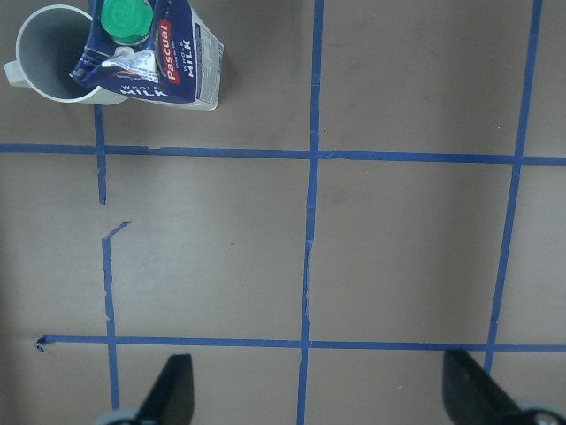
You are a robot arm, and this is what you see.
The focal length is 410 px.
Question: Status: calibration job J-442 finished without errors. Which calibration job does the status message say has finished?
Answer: The finished calibration job is J-442.

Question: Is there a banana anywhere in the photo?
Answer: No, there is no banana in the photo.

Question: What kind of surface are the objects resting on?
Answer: A plain grey-brown surface with blue tape lines

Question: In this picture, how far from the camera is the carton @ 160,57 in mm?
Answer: 275 mm or so.

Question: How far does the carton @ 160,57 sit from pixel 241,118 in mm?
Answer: It's about 192 mm.

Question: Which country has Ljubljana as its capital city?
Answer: Ljubljana is the capital of Slovenia.

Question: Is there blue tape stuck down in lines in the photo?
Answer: Yes, blue tape runs across the surface in lines.

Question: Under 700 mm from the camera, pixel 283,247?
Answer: yes

